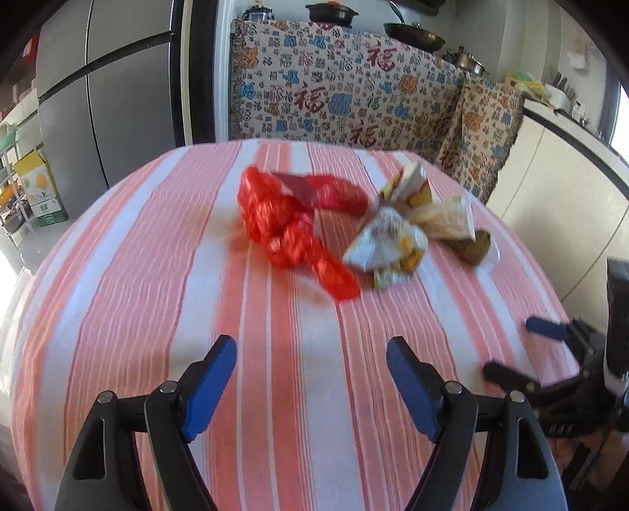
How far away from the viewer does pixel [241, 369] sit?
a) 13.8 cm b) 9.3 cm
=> a
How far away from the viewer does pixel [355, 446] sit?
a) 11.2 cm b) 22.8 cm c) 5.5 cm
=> a
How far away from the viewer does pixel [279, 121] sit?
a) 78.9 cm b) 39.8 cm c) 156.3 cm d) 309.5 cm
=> a
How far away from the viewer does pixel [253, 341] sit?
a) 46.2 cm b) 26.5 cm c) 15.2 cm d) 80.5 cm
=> c
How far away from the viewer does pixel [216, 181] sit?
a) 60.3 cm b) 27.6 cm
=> b
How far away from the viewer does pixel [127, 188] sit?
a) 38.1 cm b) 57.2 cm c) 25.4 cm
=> c
